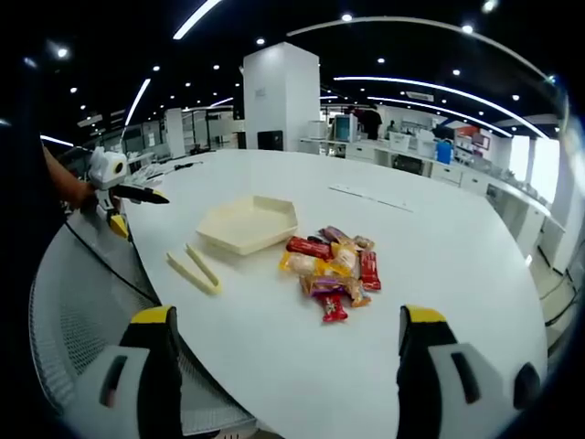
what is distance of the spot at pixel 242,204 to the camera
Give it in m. The spot at pixel 242,204 sits 0.472 metres from the camera.
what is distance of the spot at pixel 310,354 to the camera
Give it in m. The spot at pixel 310,354 sits 0.172 metres from the camera.
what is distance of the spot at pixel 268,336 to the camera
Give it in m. The spot at pixel 268,336 sits 0.194 metres from the camera.
